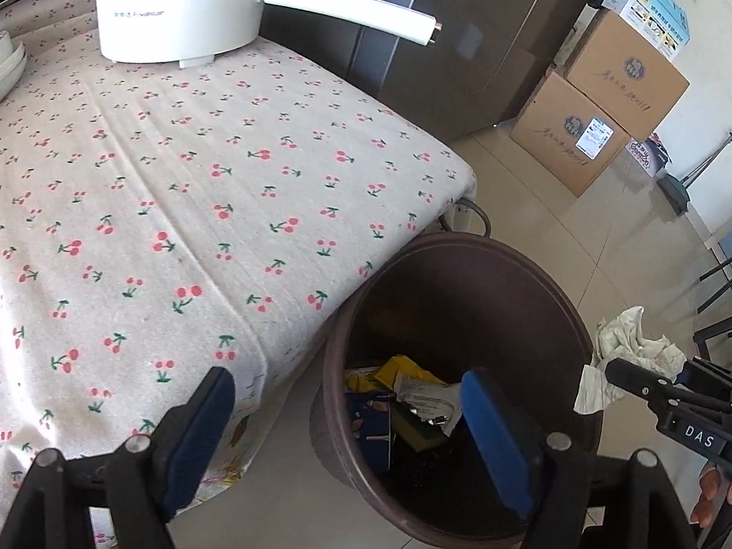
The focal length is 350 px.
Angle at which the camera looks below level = 52 degrees
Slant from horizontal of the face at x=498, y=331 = 89 degrees
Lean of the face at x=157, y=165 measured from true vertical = 90 degrees
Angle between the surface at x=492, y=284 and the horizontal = 87 degrees
